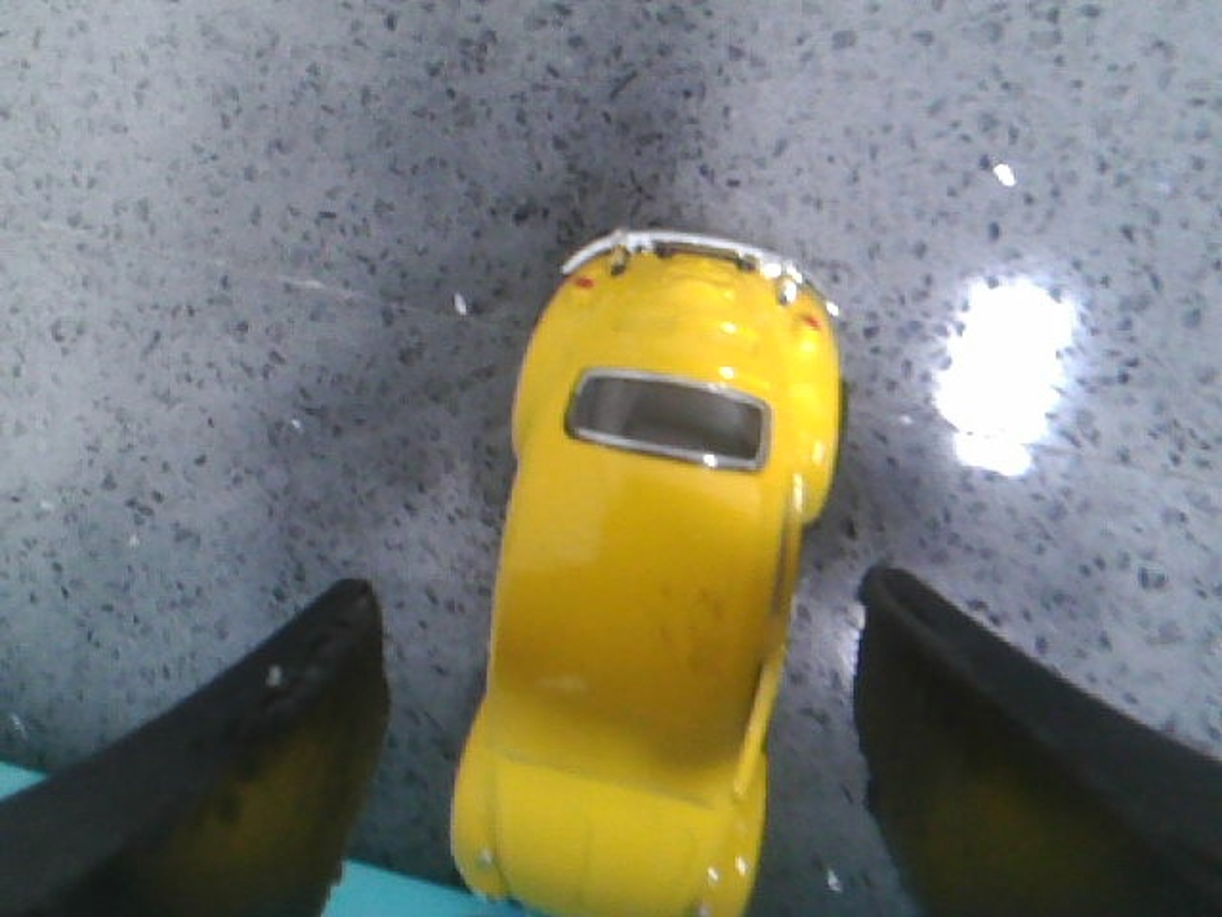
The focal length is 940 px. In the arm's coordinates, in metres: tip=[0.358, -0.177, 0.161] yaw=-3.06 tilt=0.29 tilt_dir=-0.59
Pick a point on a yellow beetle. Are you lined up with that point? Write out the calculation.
Yellow beetle: pixel (676, 409)
Spot straight below the gripper: (608, 688)
Gap right in the picture ~ 0.006 m
Gap up in the picture ~ 0.035 m
Picture right, in the arm's axes = (cos(yaw), sin(yaw)) = (cos(-3.06), sin(-3.06)) = (-0.997, -0.082)
Picture up, in the arm's axes = (-sin(yaw), cos(yaw)) = (0.082, -0.997)
Move = gap right * picture right + gap up * picture up = 0.006 * (-0.997, -0.082) + 0.035 * (0.082, -0.997) = (-0.003, -0.035) m
Goal = tip + move = (0.358, -0.177) + (-0.003, -0.035) = (0.355, -0.212) m
Distance to move = sqrt((-0.003)**2 + (-0.035)**2) = 0.035 m
Lined up (within 0.02 m)? 0.035 >= 0.02, so no
